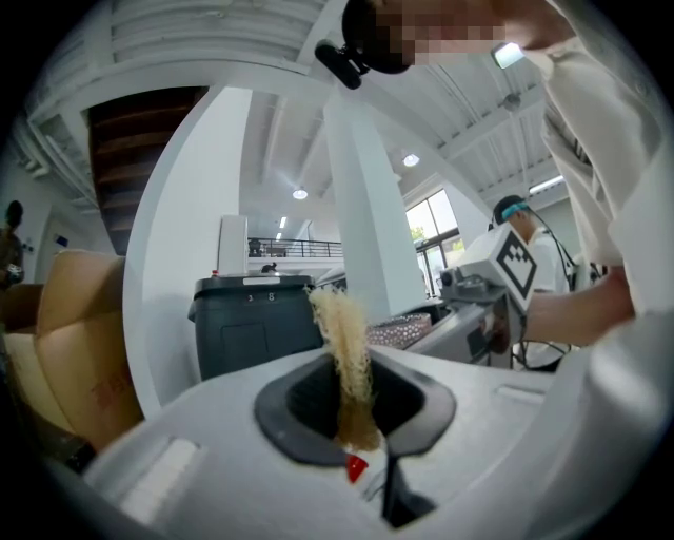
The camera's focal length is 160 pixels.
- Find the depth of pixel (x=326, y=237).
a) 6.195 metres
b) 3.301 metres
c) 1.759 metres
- a) 6.195 metres
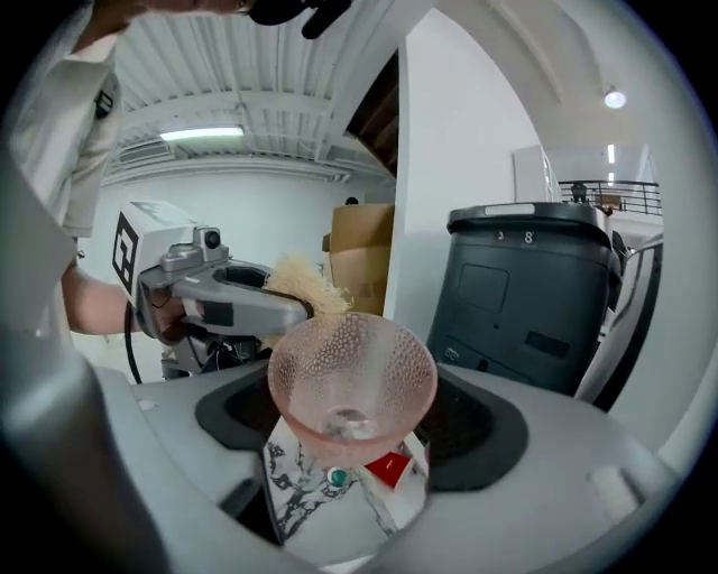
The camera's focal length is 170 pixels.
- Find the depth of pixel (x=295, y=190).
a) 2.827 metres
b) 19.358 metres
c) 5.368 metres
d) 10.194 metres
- a) 2.827 metres
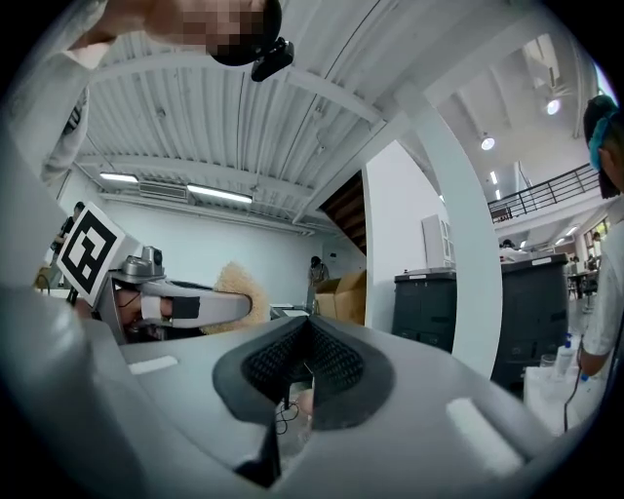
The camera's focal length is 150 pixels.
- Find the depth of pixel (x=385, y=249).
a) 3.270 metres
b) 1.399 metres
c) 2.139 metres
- b) 1.399 metres
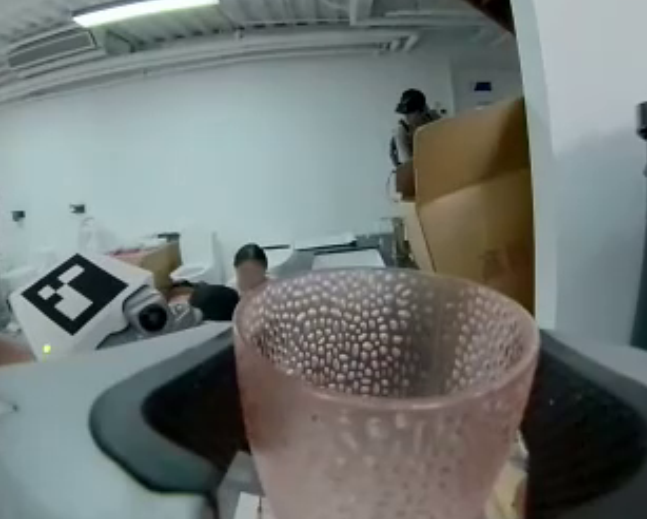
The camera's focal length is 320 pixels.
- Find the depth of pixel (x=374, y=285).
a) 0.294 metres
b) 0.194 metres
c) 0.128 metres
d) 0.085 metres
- c) 0.128 metres
